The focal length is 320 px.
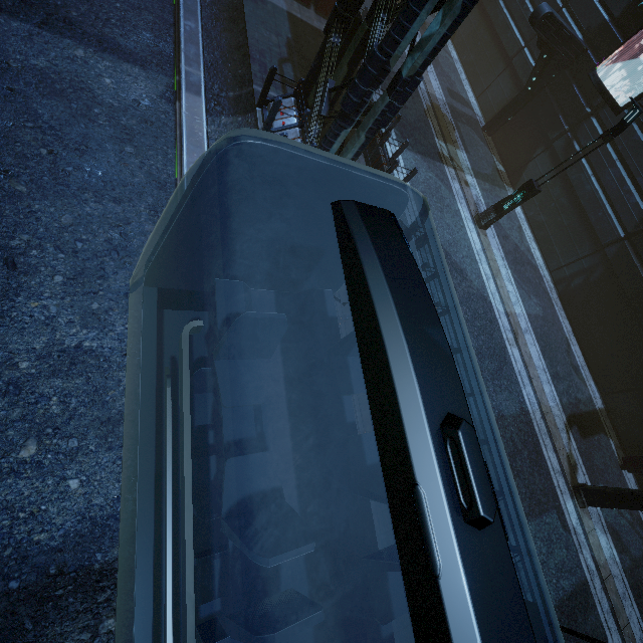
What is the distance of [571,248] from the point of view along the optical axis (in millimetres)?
15242

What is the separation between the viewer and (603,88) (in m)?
13.3

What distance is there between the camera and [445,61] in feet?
63.7

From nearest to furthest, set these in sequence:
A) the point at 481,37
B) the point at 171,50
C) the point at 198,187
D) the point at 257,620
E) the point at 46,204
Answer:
1. the point at 257,620
2. the point at 198,187
3. the point at 46,204
4. the point at 171,50
5. the point at 481,37

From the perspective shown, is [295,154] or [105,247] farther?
[105,247]

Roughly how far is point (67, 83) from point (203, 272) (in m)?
8.40

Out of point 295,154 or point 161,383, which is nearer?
point 295,154

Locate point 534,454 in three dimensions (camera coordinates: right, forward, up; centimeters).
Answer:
(692, 1041, -431)

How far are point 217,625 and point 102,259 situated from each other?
7.53 metres

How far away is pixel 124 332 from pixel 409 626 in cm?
842

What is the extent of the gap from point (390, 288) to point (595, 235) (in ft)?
57.9

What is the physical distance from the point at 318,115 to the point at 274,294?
23.1 feet

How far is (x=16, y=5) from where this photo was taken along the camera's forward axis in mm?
8211

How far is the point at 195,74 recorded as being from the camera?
30.9ft

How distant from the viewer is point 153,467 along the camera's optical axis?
3.52 meters

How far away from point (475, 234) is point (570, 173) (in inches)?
249

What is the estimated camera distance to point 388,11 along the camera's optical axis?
6.54m

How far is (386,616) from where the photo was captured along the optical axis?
9.09 ft

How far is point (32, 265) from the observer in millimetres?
6426

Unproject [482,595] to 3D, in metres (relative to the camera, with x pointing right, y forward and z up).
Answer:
(0.73, 1.46, -1.24)

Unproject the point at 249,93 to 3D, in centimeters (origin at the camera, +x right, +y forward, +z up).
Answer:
(-224, 1005, 711)

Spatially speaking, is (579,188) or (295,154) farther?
(579,188)

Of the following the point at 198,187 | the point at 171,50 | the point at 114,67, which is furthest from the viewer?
the point at 171,50
